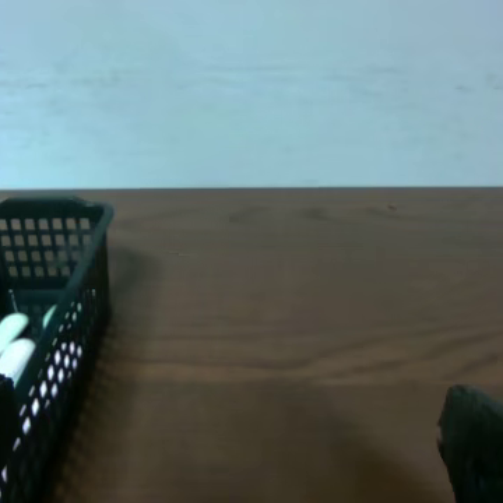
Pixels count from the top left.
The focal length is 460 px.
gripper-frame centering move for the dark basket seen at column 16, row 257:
Left 19 centimetres, down 10 centimetres
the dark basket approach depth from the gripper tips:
29 centimetres
